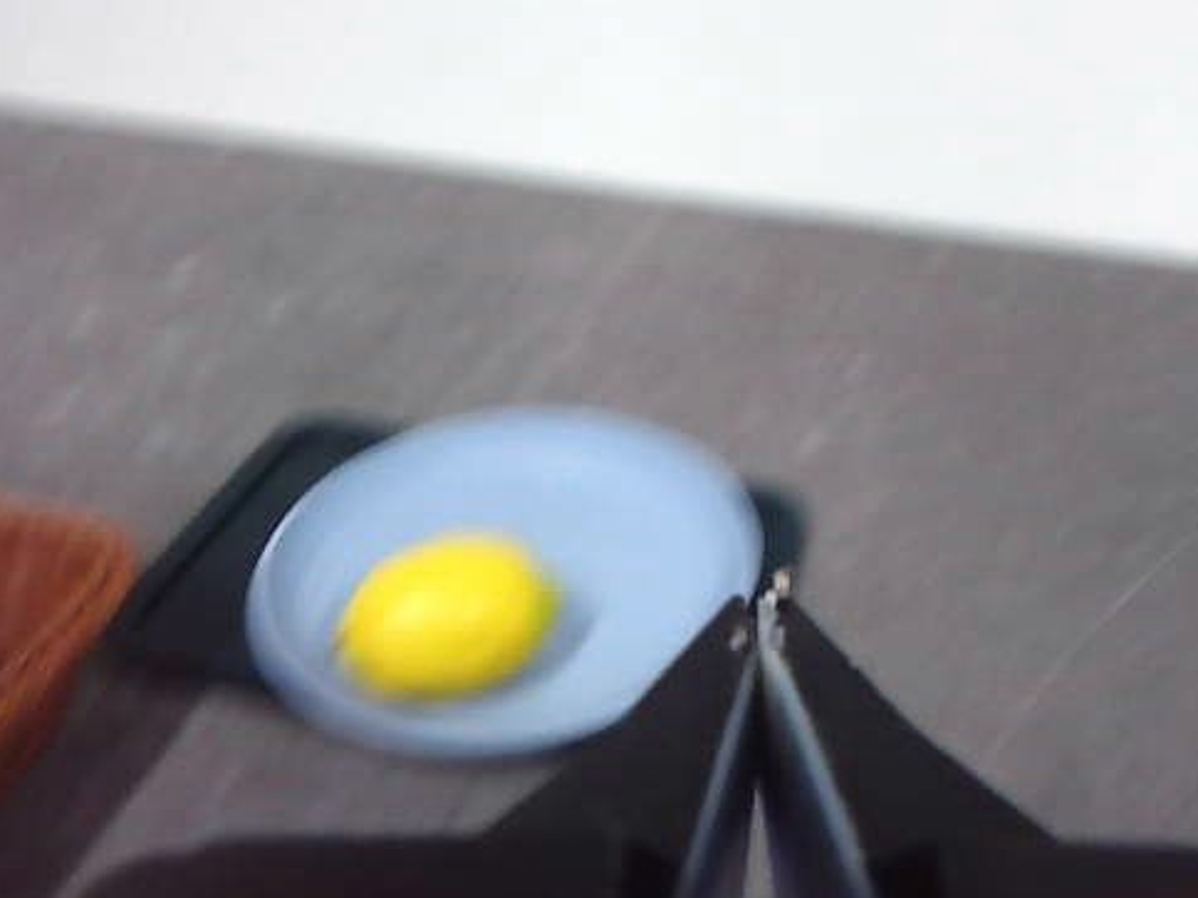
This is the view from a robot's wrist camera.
Could you tell me whether the lemon located at (451, 612) would fit into a gap 2 inches wide? (yes/no)
Answer: no
What is the distance between the camera and the basket located at (43, 572)? Tell me briefly.
Answer: 16.3 inches from the camera.
